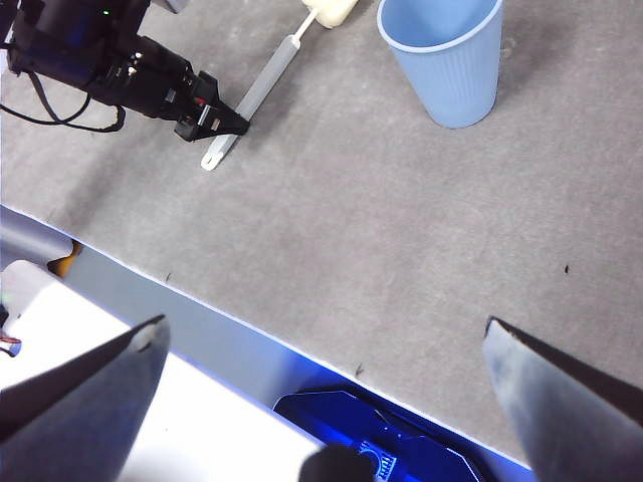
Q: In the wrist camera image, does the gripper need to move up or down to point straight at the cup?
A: Up
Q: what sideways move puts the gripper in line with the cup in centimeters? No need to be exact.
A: 9 cm right
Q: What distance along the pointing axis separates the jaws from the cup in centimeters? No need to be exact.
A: 21 cm
